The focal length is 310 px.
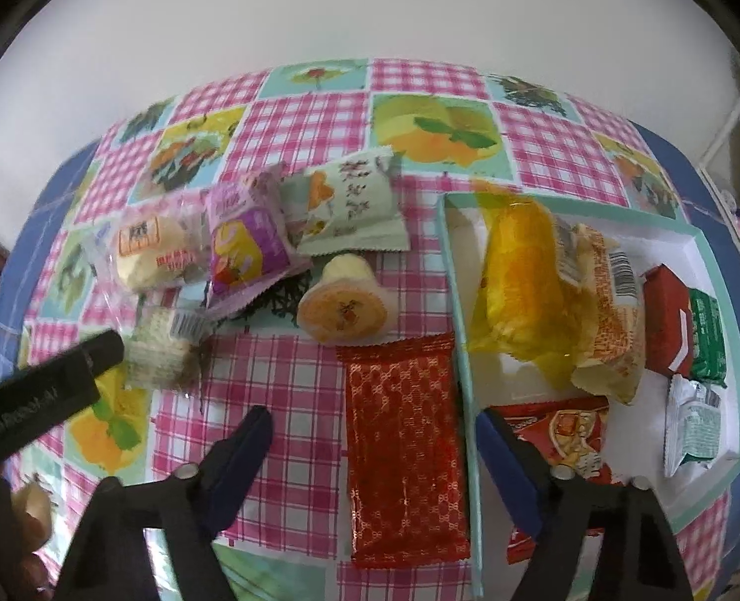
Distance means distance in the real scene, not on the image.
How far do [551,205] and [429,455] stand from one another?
0.17 metres

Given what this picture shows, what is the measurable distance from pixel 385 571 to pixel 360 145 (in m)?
0.29

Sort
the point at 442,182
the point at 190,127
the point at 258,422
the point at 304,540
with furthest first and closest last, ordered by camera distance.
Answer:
the point at 190,127, the point at 442,182, the point at 304,540, the point at 258,422

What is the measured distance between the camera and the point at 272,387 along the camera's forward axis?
15.9 cm

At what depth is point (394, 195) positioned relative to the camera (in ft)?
0.62

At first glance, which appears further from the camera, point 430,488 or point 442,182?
point 442,182

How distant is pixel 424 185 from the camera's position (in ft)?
0.69

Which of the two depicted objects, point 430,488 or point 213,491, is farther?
point 430,488

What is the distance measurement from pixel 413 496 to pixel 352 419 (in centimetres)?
4.9

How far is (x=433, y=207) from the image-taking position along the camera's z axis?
0.20m

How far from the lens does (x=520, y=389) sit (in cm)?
14.7

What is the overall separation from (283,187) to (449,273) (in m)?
0.14

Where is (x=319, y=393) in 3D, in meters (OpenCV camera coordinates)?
(-0.027, 0.049, 0.156)

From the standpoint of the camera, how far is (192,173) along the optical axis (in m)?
0.23

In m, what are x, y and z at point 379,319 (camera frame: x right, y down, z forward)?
(0.005, 0.009, 0.149)

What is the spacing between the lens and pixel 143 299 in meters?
0.17

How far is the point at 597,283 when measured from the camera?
0.14m

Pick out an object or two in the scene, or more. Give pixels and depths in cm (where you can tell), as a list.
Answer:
- purple roll packet (246,244): 15.6 cm
- clear-wrapped bun (154,254)
- green-edged cake packet (162,346): 14.9 cm
- yellow packet (520,274): 13.1 cm
- orange-printed bag (609,319): 12.3 cm
- pale green packet (353,209): 18.3 cm
